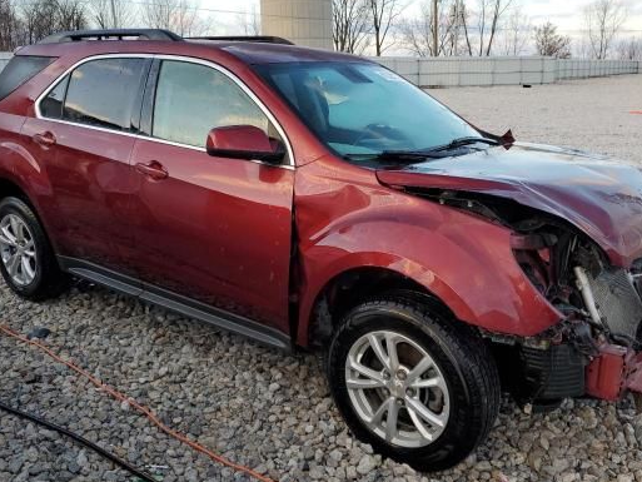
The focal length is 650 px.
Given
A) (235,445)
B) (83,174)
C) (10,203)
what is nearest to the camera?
(235,445)

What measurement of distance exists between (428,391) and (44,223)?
2956 millimetres

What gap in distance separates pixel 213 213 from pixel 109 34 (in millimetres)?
1796

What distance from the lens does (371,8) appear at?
207 feet

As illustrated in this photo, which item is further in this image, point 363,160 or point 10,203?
point 10,203

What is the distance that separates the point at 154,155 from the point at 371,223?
141cm

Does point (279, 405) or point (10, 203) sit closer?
point (279, 405)

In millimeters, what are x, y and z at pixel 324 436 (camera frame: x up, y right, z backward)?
(-951, 18, -3166)

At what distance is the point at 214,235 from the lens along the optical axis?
131 inches

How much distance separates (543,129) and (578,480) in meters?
14.8

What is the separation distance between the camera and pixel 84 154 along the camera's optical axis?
3938 mm

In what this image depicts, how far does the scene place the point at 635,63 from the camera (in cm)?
5496

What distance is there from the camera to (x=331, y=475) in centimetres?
289

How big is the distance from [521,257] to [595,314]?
1.43 ft

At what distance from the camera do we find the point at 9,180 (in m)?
4.59

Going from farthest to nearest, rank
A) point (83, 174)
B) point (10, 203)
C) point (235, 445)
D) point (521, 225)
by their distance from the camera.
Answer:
point (10, 203)
point (83, 174)
point (235, 445)
point (521, 225)

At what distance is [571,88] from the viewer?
3505 cm

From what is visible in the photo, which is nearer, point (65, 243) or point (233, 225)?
point (233, 225)

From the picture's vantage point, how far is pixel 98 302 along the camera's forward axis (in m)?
4.86

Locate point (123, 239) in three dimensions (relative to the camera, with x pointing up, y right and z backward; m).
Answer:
(0.01, -1.16, -3.85)

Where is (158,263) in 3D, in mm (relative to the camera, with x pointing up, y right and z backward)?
(-128, -923, -3704)

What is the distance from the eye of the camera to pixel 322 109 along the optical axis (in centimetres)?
335

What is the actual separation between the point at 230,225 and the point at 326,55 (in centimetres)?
134
